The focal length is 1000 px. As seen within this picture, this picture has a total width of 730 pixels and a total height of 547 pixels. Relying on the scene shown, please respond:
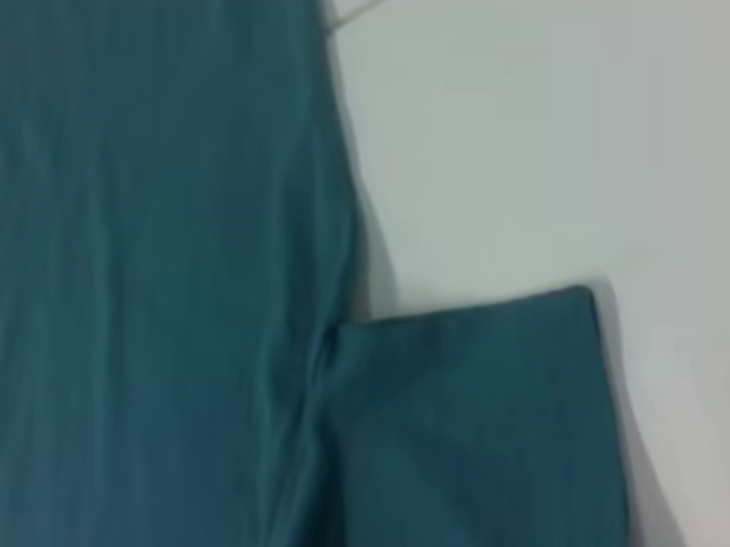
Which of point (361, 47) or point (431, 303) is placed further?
point (361, 47)

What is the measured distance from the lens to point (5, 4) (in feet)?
1.704

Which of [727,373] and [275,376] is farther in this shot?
[275,376]

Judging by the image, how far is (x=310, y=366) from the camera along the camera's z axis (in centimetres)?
32.1

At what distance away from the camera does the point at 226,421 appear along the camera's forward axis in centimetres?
33.4

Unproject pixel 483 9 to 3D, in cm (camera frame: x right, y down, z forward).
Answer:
(3.9, -8.8, 33.5)

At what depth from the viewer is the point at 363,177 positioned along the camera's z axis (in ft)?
1.114

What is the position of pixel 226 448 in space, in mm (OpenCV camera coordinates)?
(-45, 57, 330)

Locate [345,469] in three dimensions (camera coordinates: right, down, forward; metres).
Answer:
(-0.006, 0.058, 0.301)

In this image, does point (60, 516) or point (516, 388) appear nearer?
point (516, 388)

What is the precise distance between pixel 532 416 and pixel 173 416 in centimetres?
13.5

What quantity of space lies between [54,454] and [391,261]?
15.4 cm

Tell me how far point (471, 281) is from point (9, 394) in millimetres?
208

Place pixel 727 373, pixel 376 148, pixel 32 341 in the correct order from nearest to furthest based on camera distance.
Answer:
pixel 727 373, pixel 376 148, pixel 32 341

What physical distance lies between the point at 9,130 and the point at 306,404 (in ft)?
0.799

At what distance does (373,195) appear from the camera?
13.15 inches

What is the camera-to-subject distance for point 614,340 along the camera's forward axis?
0.269m

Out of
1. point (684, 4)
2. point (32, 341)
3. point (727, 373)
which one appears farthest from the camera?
point (32, 341)

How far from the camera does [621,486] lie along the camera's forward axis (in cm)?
25.5

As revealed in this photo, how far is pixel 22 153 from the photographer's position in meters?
0.462

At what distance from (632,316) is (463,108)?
0.094m

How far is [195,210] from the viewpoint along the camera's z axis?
1.247 ft
